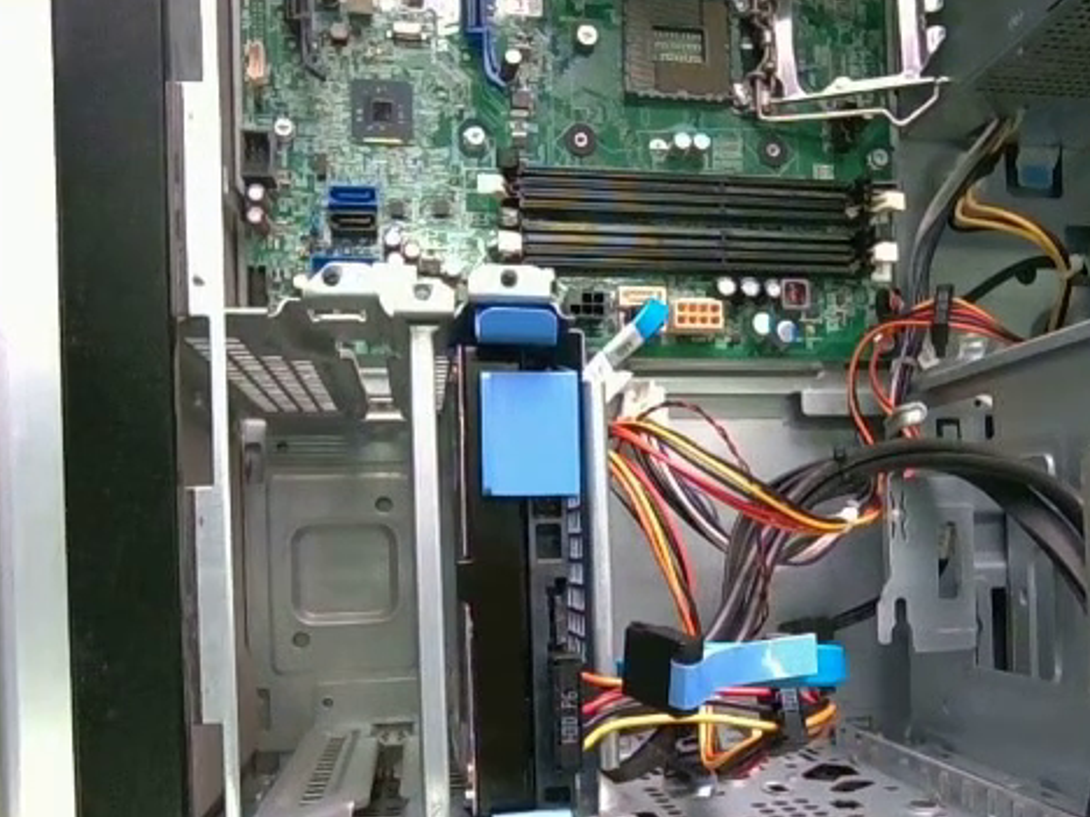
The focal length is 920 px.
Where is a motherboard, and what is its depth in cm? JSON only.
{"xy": [446, 122], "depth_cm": 33.5}
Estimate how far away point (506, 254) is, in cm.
32.3
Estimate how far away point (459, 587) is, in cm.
19.6
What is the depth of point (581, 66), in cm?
34.5
